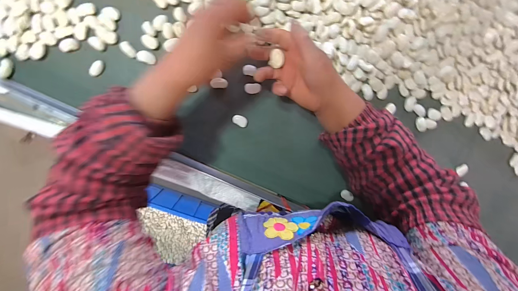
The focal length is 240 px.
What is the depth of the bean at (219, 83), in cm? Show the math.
Edge pixels: (209, 83), (228, 83)
Actual size: about 2.9 cm
Size in pixels = 228 - 209 = 19 px
Distance from the camera = focal length * actual size / size in pixels = 240 * 2.9 / 19 = 36.6 cm
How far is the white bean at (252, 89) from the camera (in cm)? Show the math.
Edge pixels: (244, 88), (261, 88)
Actual size: about 2.8 cm
Size in pixels = 261 - 244 = 17 px
Distance from the camera = focal length * actual size / size in pixels = 240 * 2.8 / 17 = 39.5 cm
